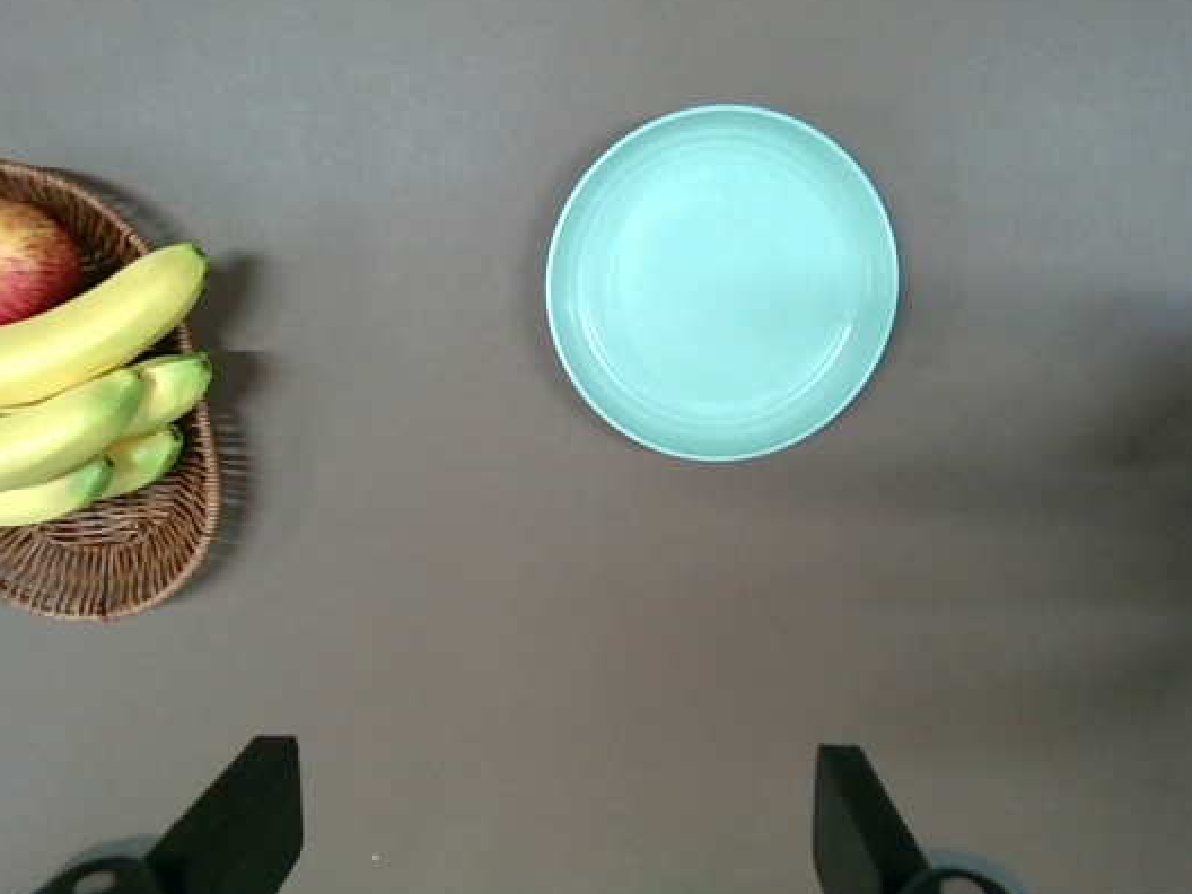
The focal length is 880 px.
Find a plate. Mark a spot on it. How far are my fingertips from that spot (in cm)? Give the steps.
Where the fingertips would meet: at (559, 794), depth ≈ 16.4 cm
Plate: at (725, 256), depth ≈ 50.9 cm
Ahead = object depth - fingertip depth = 50.9 - 16.4 = 34.5 cm
Right of the fingertips ≈ 7.5 cm
Down from the fingertips ≈ -18.3 cm
Straight-line distance = √(ahead² + right² + down²) = √(34.5² + 7.5² + (-18.3)²) = 39.8 cm
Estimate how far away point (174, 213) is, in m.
0.51
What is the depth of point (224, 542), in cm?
57.5
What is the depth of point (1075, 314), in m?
0.52
